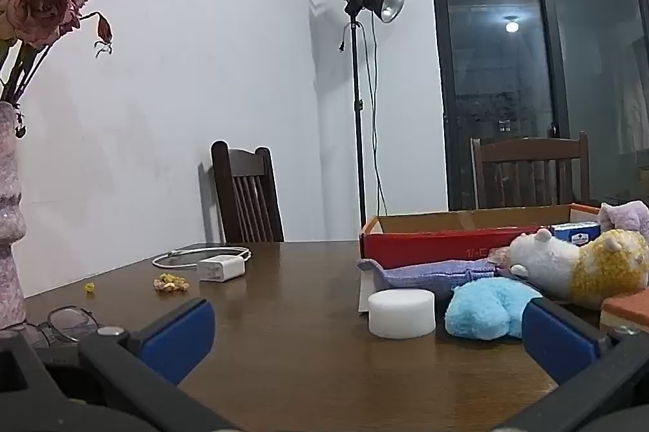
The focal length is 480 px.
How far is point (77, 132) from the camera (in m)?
0.671
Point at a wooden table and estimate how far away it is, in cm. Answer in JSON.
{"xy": [308, 373], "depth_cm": 33.0}
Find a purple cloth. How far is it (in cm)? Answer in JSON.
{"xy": [424, 273], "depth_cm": 44.7}
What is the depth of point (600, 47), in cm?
223.7
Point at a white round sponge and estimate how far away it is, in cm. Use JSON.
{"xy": [401, 313], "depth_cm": 39.1}
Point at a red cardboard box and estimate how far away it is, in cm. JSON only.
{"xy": [437, 241], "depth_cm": 53.0}
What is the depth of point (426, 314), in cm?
40.1
